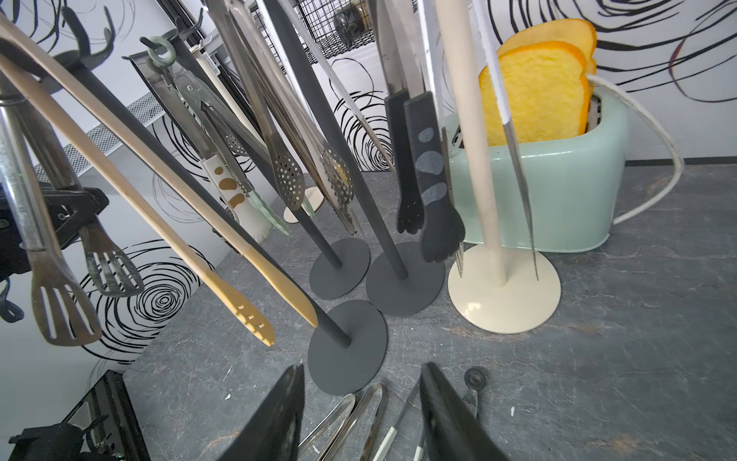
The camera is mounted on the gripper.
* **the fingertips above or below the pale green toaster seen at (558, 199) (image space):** below
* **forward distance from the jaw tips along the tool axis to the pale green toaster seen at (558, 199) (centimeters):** 21.6
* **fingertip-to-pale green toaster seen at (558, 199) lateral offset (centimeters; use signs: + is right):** 22.4
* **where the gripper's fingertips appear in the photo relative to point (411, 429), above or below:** above
